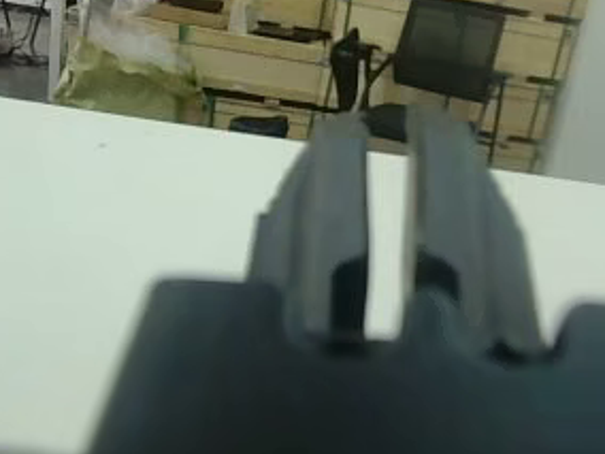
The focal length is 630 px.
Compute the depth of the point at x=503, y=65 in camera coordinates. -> 2.68 metres.
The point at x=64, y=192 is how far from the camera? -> 0.47 metres.
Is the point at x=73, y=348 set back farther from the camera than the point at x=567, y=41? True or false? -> False.
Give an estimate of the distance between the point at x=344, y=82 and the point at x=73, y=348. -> 2.27 metres.
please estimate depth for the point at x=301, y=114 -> 2.78 metres.
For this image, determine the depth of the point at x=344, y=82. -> 2.48 metres.
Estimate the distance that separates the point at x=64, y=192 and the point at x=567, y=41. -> 2.65 metres.
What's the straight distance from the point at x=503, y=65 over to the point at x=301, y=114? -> 0.93 metres.
